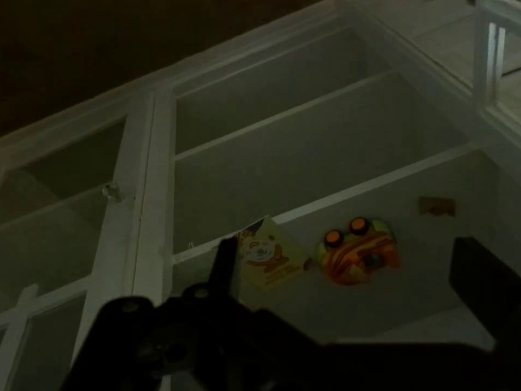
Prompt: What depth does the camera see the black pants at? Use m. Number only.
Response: No black pants visible.

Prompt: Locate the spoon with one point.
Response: Not in view.

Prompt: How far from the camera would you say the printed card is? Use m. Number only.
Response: 0.620

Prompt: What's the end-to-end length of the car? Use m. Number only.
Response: 0.120

